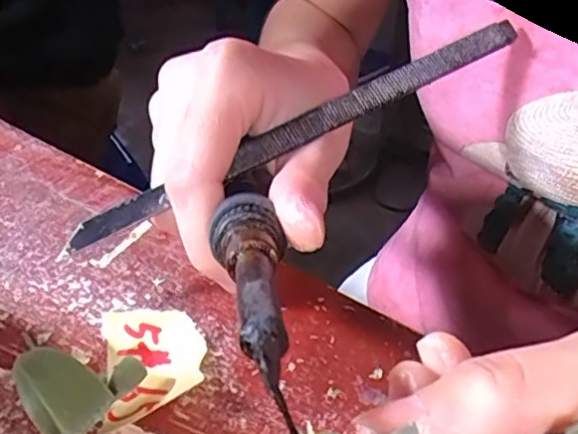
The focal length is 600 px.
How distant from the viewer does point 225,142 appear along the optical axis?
0.180 metres

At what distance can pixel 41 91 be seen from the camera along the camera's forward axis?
1.923 ft

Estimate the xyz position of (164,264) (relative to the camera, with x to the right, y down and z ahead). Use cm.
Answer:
(-4.5, 1.7, 21.7)

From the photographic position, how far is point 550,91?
0.689ft

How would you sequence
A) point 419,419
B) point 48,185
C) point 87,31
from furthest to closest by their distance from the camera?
point 87,31, point 48,185, point 419,419

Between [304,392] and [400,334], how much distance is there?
3.7 cm

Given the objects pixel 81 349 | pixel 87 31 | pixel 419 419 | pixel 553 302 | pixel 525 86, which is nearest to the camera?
pixel 419 419

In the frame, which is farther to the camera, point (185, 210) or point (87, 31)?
point (87, 31)

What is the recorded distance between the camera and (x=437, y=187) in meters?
0.338

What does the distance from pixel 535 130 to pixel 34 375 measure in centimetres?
18.2

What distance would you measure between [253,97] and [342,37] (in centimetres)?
22.2

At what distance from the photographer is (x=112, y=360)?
0.178 meters

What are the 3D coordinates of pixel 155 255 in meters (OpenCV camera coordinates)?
(-0.049, 0.014, 0.220)

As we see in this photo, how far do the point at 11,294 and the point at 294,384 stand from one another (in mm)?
104

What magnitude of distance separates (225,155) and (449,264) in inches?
7.75

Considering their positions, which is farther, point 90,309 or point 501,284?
point 501,284

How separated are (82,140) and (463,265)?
47.4 centimetres

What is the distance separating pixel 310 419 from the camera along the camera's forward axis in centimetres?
16.8

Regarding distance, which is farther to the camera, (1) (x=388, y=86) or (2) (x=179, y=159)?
(1) (x=388, y=86)

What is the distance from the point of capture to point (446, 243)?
34.5 cm

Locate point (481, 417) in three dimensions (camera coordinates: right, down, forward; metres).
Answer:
(0.034, 0.035, 0.105)

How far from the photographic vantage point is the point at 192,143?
0.575ft

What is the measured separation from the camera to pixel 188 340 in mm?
184
